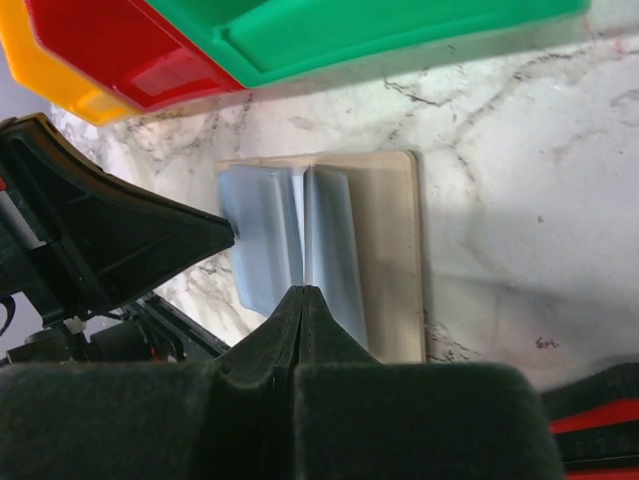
Along the camera's viewing axis, the surface at x=122, y=14 is 22.5 centimeters out.
Along the camera's viewing axis, the surface at x=141, y=230 is 21.5 centimeters out.
Along the camera's viewing axis, the surface at x=448, y=233 is 15.1 centimeters out.
